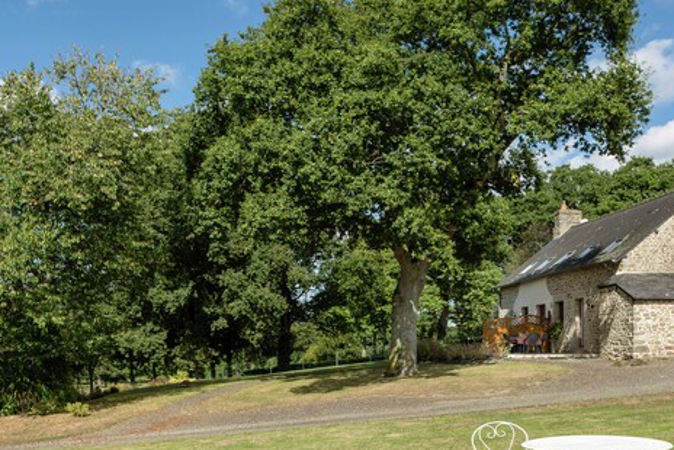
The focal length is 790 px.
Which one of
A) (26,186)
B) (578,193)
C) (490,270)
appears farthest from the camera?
(578,193)

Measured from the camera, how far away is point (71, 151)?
24229 millimetres

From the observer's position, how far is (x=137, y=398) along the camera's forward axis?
2974cm

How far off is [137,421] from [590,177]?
5409 centimetres

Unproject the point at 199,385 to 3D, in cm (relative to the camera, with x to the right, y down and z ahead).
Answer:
(-598, 700, 3449)

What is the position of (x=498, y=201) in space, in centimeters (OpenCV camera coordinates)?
(562, -84, 2717)

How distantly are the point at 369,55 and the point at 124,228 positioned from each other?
32.9ft

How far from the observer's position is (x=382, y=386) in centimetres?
2598

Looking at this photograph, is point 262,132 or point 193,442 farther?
point 262,132

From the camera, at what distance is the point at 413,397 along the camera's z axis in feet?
77.7

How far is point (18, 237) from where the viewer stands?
22.6 m

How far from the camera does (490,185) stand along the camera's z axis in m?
29.9

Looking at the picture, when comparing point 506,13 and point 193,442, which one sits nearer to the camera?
point 193,442

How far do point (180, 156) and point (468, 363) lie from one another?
595 inches

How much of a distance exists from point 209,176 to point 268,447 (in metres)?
15.7

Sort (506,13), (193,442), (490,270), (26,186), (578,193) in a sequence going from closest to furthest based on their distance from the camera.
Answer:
(193,442), (26,186), (506,13), (490,270), (578,193)

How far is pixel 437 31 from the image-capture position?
2752 centimetres

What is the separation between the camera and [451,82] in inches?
1032

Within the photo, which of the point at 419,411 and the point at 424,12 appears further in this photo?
the point at 424,12

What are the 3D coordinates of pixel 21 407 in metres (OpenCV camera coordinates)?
(-10.20, 5.88, 25.62)

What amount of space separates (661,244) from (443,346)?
33.3 feet

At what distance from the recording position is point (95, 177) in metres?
23.9

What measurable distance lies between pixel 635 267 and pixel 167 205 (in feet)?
71.0
